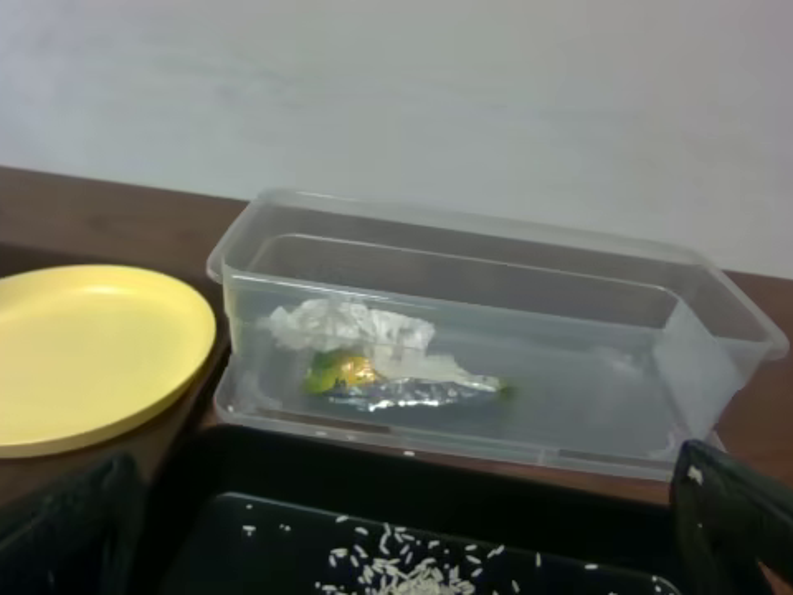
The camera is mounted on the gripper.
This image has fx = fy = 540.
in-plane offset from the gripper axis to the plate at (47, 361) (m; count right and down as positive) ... -0.23, 0.11
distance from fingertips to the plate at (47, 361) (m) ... 0.34
